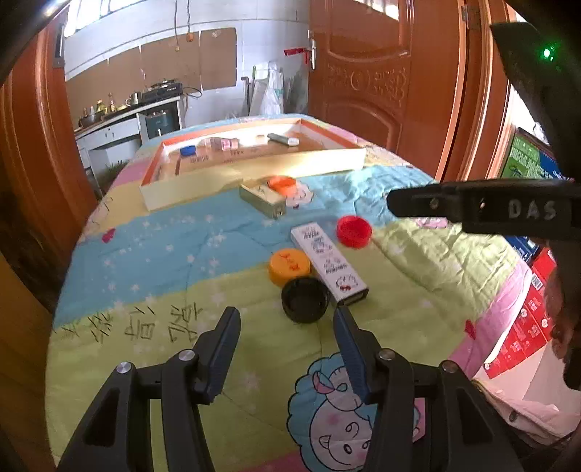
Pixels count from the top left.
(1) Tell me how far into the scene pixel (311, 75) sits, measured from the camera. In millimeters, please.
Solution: Approx. 878 millimeters
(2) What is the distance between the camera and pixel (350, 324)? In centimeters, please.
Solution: Approx. 9.8 centimeters
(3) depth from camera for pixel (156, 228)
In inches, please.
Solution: Approx. 7.8 inches
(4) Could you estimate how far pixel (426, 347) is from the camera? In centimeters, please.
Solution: Approx. 11.5 centimeters
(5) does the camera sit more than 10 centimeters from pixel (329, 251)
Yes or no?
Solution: Yes
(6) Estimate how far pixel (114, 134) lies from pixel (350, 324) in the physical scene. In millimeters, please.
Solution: Approx. 1890 millimeters
